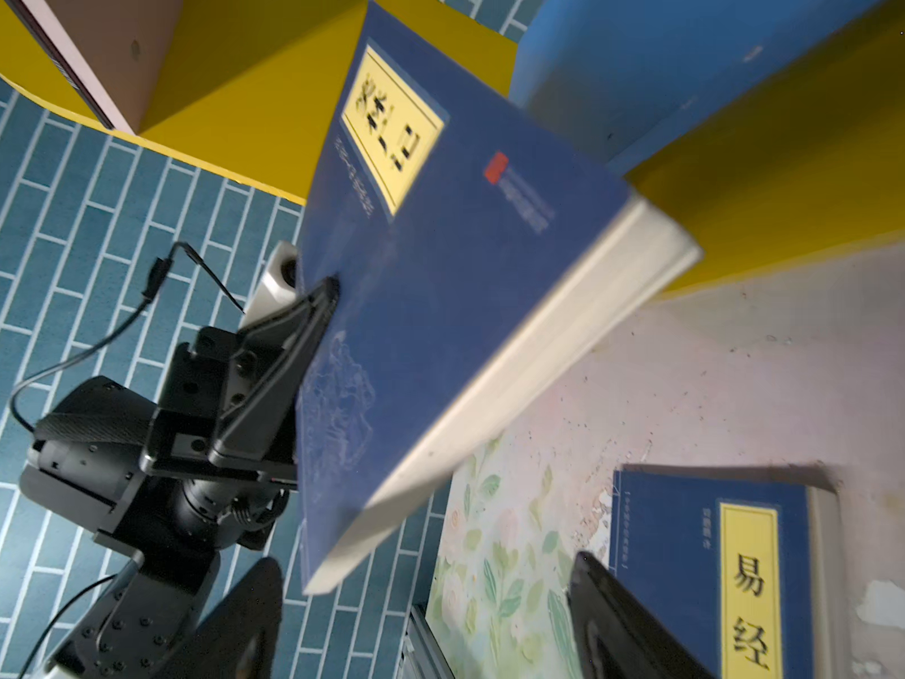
- sideways alignment to the topmost book near (x=490, y=248): 15 mm right.
- vertical error from the gripper axis to the topmost book near (x=490, y=248), wrist view: 70 mm up.
- the topmost book near (x=490, y=248) offset from the jaw tips along pointing direction: 16 mm.
